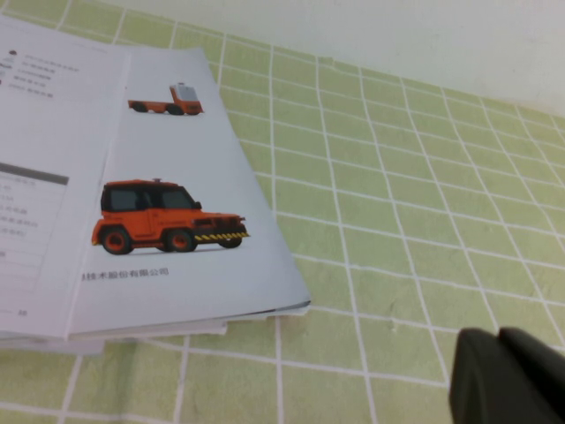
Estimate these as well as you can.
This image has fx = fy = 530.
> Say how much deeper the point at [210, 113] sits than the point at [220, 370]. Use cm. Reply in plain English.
Around 13.9 centimeters deeper.
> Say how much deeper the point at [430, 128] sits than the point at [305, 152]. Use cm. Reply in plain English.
Around 8.9 centimeters deeper.
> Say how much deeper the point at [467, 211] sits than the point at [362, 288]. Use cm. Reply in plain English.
Around 9.4 centimeters deeper.
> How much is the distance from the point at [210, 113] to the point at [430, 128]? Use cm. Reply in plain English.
It comes to 21.2 centimeters.
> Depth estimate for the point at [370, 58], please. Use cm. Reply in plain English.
Maybe 52.3 centimeters.
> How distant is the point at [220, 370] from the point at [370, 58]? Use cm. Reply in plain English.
roughly 37.8 centimeters
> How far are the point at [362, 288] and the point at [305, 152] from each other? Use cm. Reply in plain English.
Around 12.5 centimeters, point to point.
